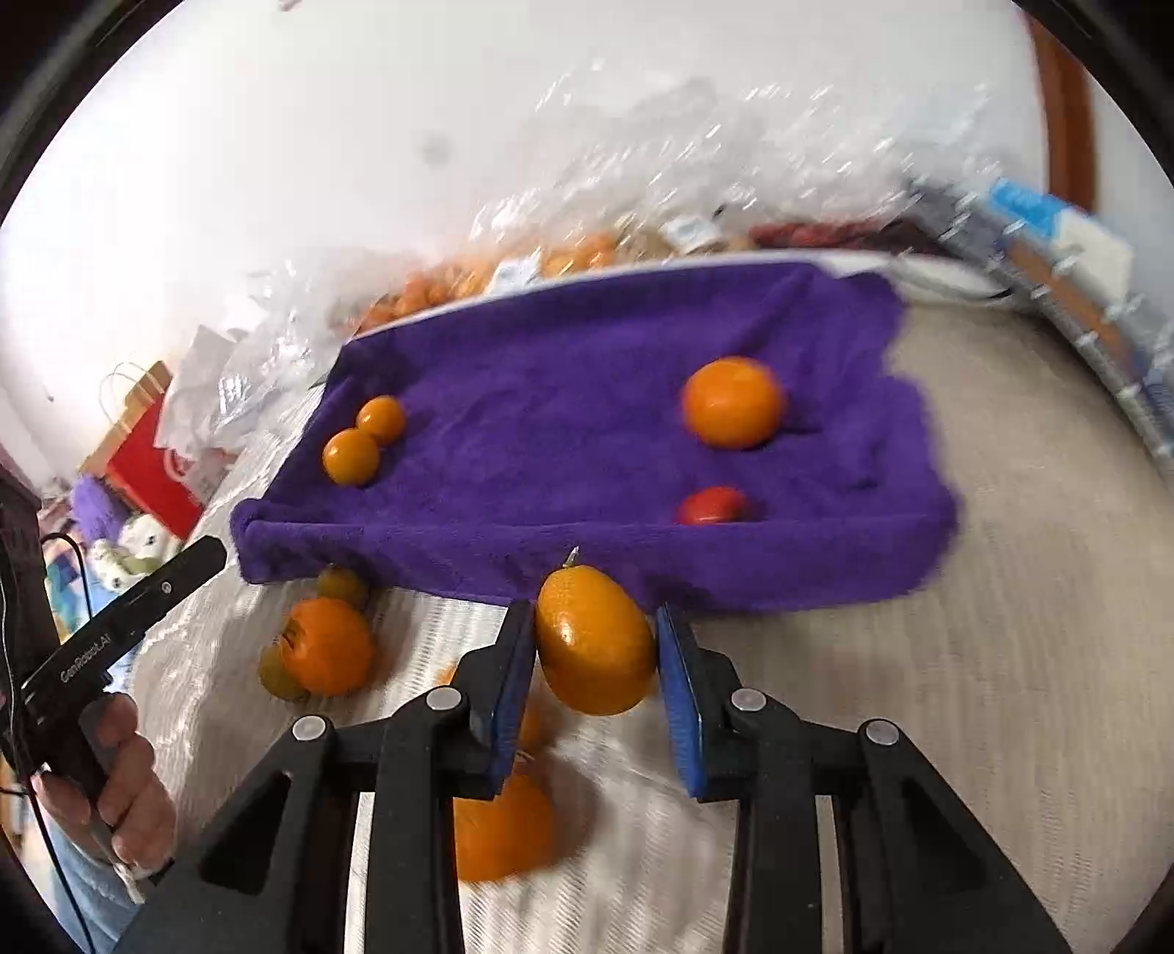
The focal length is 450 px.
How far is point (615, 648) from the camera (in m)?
0.100
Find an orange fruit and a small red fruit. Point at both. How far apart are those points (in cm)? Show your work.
Orange fruit: at (731, 402), depth ≈ 17.0 cm
Small red fruit: at (715, 505), depth ≈ 14.7 cm
Gap across the image ≈ 4.2 cm
Depth gap = 17.0 − 14.7 = 2.3 cm
Distance = √(gap across the image² + depth gap²) = √(4.2² + 2.3²) = 4.8 cm
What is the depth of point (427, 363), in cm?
32.1
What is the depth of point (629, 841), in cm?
10.7
